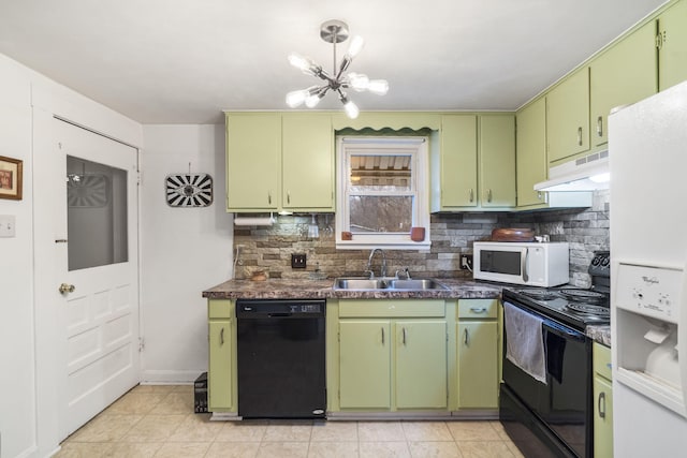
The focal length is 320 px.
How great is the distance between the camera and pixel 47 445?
6.33 feet

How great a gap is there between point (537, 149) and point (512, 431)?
190 cm

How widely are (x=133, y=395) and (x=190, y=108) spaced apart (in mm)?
2354

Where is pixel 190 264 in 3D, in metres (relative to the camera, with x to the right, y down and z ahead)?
(-1.35, 0.31, 2.88)

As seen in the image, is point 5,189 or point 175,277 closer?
point 5,189

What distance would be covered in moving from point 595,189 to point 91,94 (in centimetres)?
332

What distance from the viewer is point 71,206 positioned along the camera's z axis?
2.20 metres

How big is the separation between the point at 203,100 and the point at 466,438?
2.93 meters

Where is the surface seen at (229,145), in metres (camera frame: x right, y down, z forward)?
(-0.90, -0.66, 2.55)

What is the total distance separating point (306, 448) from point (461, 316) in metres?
1.30

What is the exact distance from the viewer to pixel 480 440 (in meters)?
2.08

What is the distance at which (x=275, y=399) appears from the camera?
2.21 m

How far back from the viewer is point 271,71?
6.36 feet

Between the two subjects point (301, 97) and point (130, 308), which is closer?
point (301, 97)

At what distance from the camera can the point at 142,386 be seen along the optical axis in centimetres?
280

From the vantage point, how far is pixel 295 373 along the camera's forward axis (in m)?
2.21

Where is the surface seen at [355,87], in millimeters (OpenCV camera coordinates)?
(57, -657, 1506)

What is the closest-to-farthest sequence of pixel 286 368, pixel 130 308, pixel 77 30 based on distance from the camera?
pixel 77 30 → pixel 286 368 → pixel 130 308

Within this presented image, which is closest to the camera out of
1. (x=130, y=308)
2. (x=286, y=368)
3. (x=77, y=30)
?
(x=77, y=30)

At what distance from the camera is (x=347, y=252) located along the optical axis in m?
2.86

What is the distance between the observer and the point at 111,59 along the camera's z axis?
5.90 feet

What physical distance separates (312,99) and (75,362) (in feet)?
7.68

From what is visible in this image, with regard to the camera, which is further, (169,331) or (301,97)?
(169,331)
